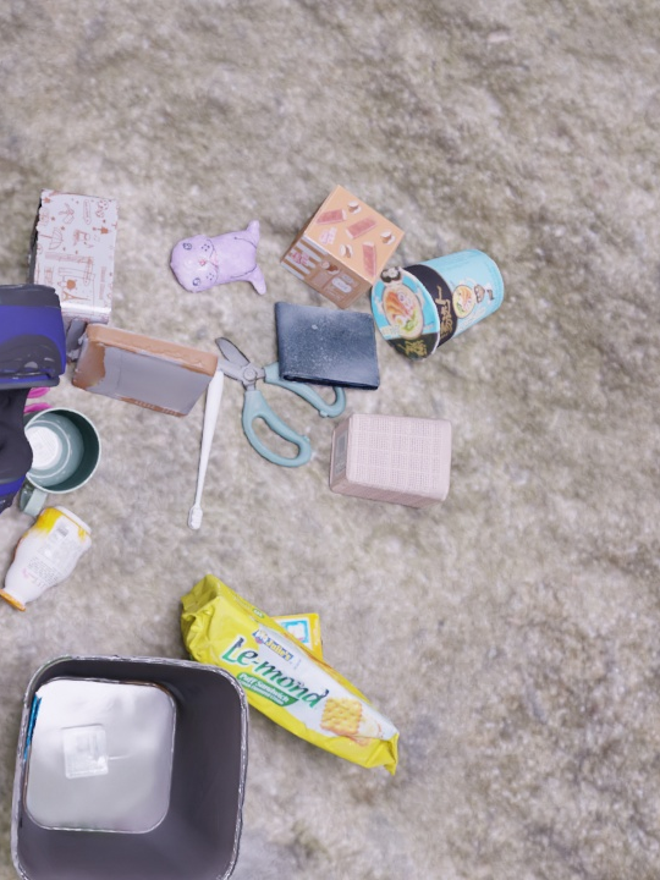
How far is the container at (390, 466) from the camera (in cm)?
122.8
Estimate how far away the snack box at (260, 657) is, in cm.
118.2
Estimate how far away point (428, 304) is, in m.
1.216
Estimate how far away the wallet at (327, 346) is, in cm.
126.2
